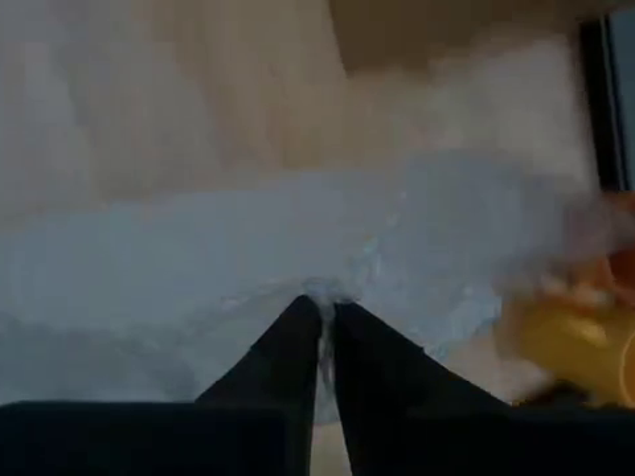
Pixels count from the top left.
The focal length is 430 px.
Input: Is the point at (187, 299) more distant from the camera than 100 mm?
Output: yes
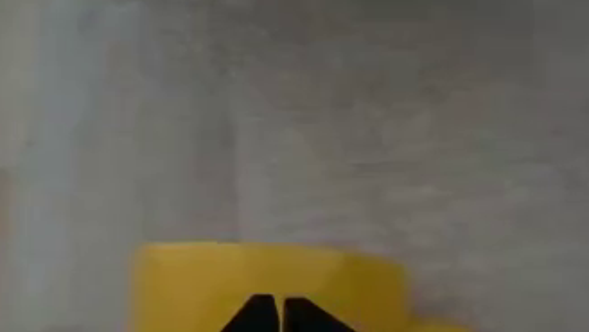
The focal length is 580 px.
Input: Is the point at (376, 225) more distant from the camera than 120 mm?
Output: yes
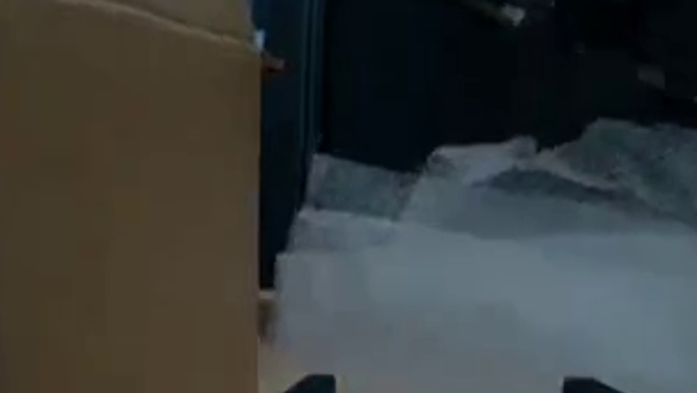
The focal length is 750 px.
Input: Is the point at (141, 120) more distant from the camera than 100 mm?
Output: yes
